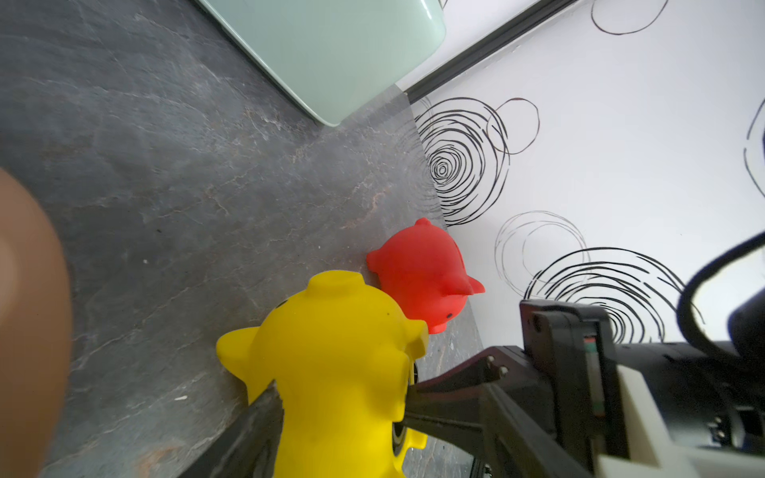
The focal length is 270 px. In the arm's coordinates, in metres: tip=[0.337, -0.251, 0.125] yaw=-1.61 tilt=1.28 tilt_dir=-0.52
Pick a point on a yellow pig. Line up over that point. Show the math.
Yellow pig: at (330, 363)
Spot straight below the gripper: (288, 397)
Gap right in the image ≈ 0.008 m
Gap up in the image ≈ 0.012 m
Image right, in the arm's axes = (cos(yaw), sin(yaw)) = (cos(-1.61), sin(-1.61)) = (-0.039, -0.999)
Image up, in the arm's axes = (-sin(yaw), cos(yaw)) = (0.999, -0.039)
Move = gap right * image right + gap up * image up = 0.008 * (-0.039, -0.999) + 0.012 * (0.999, -0.039) = (0.012, -0.008) m
Goal = tip + move = (0.337, -0.251) + (0.012, -0.008) = (0.349, -0.259) m
Length of the move = sqrt(0.012^2 + (-0.008)^2) = 0.014 m
Lined up already (within 0.02 m)? 0.014 < 0.02, so yes
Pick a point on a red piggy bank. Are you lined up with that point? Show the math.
Red piggy bank: at (418, 273)
Spot straight below the gripper: (288, 397)
Gap right in the image ≈ 0.148 m
Gap up in the image ≈ 0.114 m
Image right, in the arm's axes = (cos(yaw), sin(yaw)) = (cos(-1.61), sin(-1.61)) = (-0.039, -0.999)
Image up, in the arm's axes = (-sin(yaw), cos(yaw)) = (0.999, -0.039)
Move = gap right * image right + gap up * image up = 0.148 * (-0.039, -0.999) + 0.114 * (0.999, -0.039) = (0.108, -0.152) m
Goal = tip + move = (0.337, -0.251) + (0.108, -0.152) = (0.445, -0.403) m
Length of the move = sqrt(0.108^2 + (-0.152)^2) = 0.186 m
Lined up (within 0.02 m)? 0.186 >= 0.02, so no
